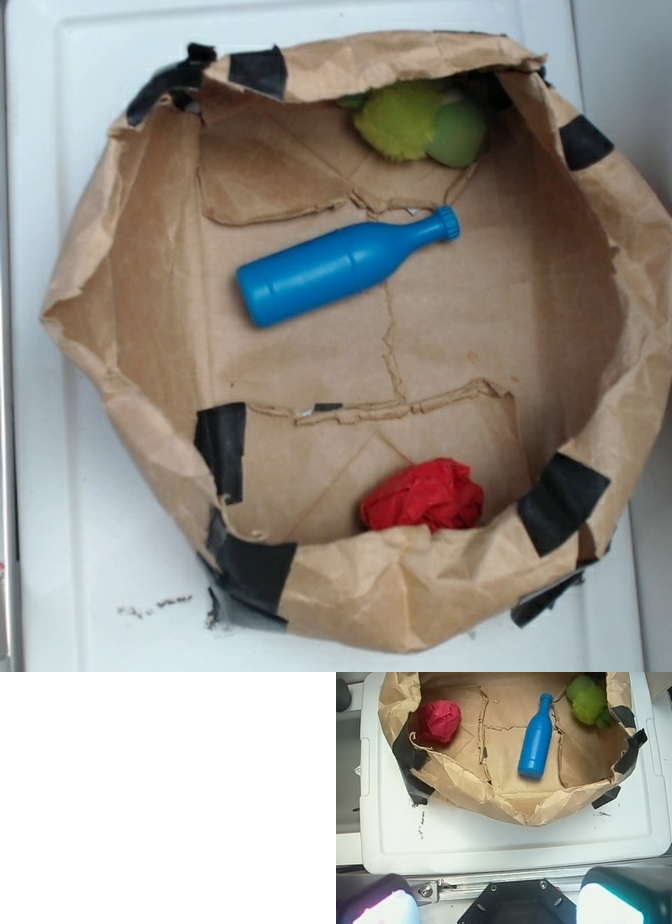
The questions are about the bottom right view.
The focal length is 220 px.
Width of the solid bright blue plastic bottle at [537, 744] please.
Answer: approximately 3.2 cm
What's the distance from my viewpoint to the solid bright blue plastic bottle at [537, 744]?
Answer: approximately 27.1 cm
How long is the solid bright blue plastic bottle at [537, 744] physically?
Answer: approximately 11.4 cm
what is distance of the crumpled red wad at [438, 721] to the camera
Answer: approximately 25.8 cm
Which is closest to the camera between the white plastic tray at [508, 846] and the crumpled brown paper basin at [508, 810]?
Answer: the crumpled brown paper basin
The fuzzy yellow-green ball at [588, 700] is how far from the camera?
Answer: approximately 26.2 cm
